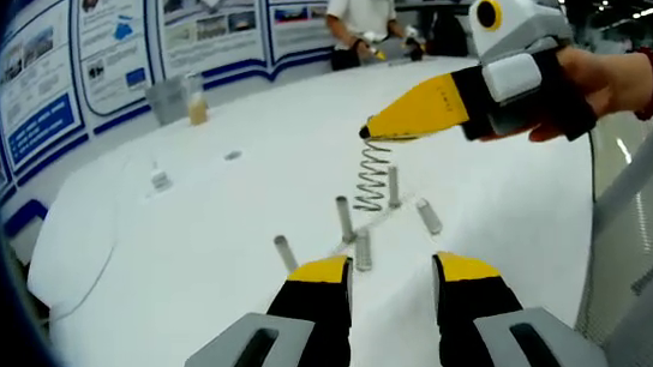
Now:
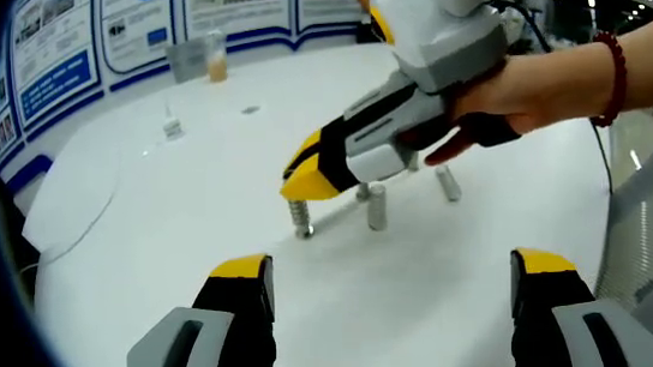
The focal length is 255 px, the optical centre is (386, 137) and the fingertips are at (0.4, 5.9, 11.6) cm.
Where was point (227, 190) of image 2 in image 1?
[222, 241]
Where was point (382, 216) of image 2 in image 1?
[368, 256]
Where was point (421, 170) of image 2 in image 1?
[402, 206]
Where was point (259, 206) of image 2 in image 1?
[256, 256]
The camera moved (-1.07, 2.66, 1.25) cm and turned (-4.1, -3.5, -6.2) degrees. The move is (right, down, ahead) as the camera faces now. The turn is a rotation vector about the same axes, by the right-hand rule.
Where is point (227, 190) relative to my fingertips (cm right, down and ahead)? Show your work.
Same point in image 1: (222, 241)
Lens distortion: too large to triangulate
Depth: about 25.7 cm
Right of the camera: about -19.0 cm
Down from the camera: about 6.4 cm
Offset = (right, down, depth) - fingertips = (-19.0, 6.4, 25.7) - (0.4, 5.9, 11.6) = (-19.4, 0.5, 14.1) cm
Between the fingers? no
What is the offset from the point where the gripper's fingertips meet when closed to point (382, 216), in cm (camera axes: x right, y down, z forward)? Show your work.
Same point in image 1: (368, 256)
Lens distortion: too large to triangulate
Depth: about 23.3 cm
Right of the camera: about -0.4 cm
Down from the camera: about 7.5 cm
Offset = (right, down, depth) - fingertips = (-0.4, 7.5, 23.3) - (0.4, 5.9, 11.6) = (-0.8, 1.6, 11.7) cm
Between the fingers? no
